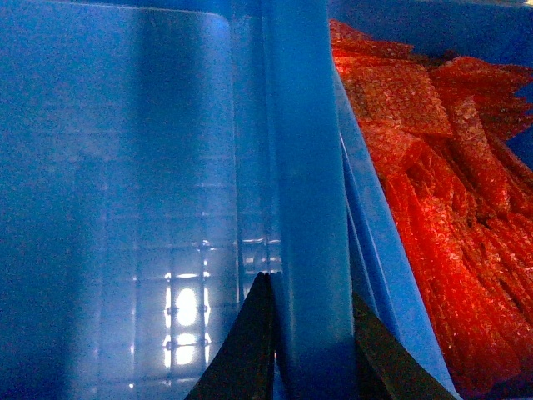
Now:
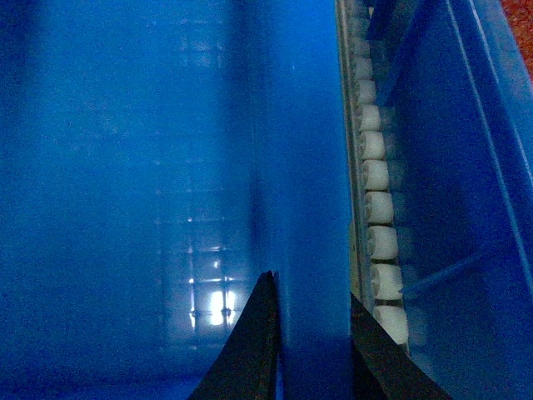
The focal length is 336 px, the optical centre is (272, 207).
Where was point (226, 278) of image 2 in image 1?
[205, 274]
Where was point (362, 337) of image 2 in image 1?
on the gripper
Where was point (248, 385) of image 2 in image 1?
on the gripper
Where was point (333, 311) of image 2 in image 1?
on the gripper
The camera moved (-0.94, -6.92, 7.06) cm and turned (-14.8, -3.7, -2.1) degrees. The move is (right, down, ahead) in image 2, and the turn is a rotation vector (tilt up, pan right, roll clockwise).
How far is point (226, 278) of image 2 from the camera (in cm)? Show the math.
Same point in image 1: (205, 274)
Lens distortion: small
Without the rotation = (205, 274) rotated by (14.8, 3.7, 2.1) degrees = (228, 184)
Disparity in y = 184 - 278 = -94 px
Pixels from centre = 184 - 207 = -23 px
Depth = (focal length * move down - pixels from centre * move ahead) / disparity = (336 * (-6.92) - (-23) * 7.06) / (-94) = (-2325.12 - (-162.38)) / (-94) = -2162.74 / (-94) = 23.0 cm
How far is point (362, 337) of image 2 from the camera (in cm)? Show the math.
Same point in image 1: it moves with the camera, so can't triangulate
Estimated depth ~ 7.7 cm
